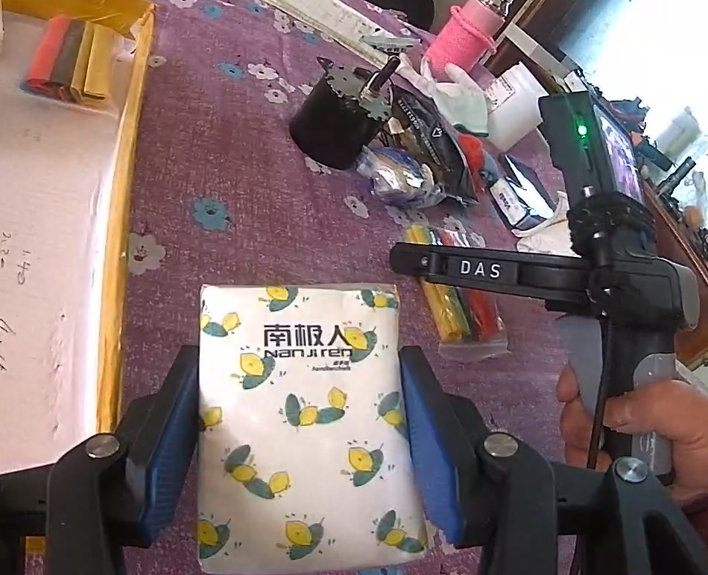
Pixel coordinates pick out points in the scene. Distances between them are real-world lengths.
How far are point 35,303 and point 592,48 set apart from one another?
1.90 metres

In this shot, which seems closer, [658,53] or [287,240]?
[287,240]

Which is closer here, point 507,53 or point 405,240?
point 405,240

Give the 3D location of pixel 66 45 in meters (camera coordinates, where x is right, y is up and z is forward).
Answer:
(-0.165, 0.139, 0.199)

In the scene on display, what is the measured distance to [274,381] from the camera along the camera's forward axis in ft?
0.36

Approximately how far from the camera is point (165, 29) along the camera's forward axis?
0.31 metres

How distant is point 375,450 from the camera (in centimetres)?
10.6

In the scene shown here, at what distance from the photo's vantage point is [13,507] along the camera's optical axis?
5.9 centimetres

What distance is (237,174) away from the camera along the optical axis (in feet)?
0.83

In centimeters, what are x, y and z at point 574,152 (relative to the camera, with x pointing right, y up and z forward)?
(10.5, 6.0, 19.0)

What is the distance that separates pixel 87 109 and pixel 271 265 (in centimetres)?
13.3

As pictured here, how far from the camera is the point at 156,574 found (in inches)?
4.49

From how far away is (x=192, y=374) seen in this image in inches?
4.12

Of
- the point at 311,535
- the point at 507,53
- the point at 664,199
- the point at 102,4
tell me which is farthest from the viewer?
the point at 507,53

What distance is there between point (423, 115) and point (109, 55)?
0.899ft

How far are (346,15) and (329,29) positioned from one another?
11.1 cm

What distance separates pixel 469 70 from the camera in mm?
671

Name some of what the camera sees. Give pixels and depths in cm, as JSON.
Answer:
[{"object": "yellow-rimmed tray", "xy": [118, 213], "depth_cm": 14.0}]
